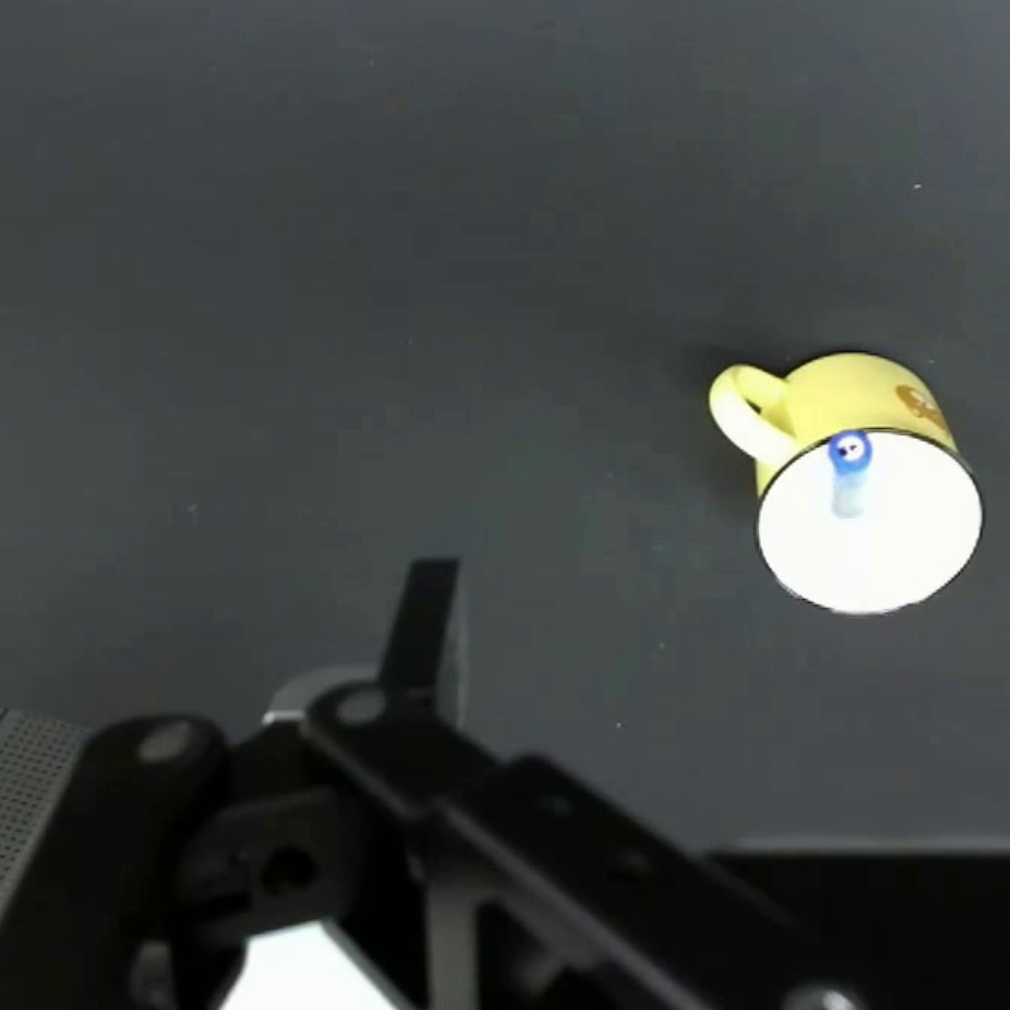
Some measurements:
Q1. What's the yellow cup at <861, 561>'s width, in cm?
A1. 8.2 centimeters, roughly.

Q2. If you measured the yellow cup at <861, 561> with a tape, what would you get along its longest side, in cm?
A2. Around 11.8 centimeters long.

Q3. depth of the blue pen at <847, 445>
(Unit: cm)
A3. Roughly 43.2 centimeters.

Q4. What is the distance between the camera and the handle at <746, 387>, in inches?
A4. Somewhere near 20.1 inches.

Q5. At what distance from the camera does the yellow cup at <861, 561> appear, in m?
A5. Estimated at 0.477 meters.

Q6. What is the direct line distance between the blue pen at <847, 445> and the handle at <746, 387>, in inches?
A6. Approximately 3.4 inches.

